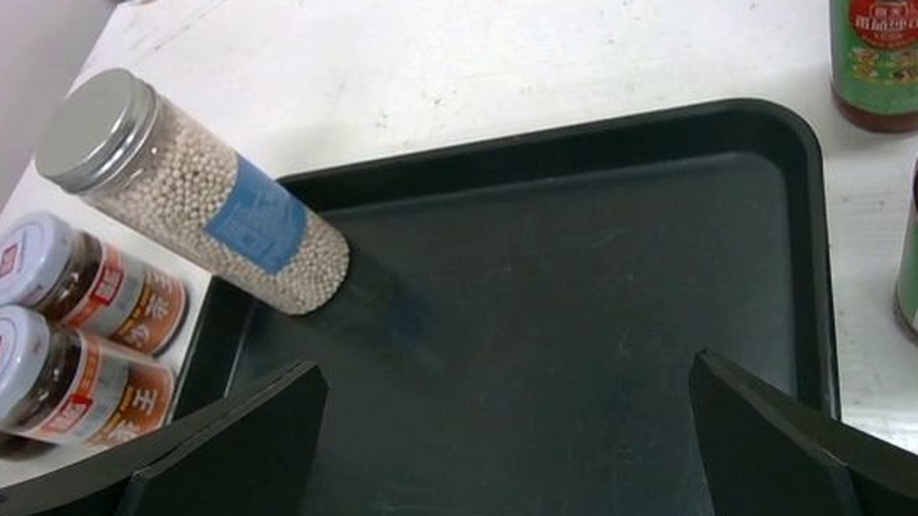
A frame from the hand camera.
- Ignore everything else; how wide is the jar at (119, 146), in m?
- I'd say 0.056 m.
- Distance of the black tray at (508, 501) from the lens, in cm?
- The camera is 29.3 cm from the black tray at (508, 501).
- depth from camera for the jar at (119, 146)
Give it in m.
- The camera is 0.273 m from the jar at (119, 146).
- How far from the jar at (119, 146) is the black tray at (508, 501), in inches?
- They're about 8.7 in apart.
